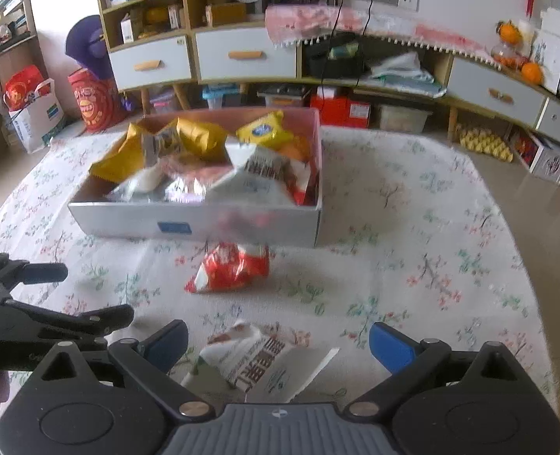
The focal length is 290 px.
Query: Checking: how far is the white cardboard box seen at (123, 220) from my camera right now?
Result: 9.8 inches.
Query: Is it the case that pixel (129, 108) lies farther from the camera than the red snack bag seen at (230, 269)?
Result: Yes.
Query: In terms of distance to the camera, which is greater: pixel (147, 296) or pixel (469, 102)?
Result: Pixel (469, 102).
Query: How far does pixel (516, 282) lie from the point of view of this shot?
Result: 8.6 inches.
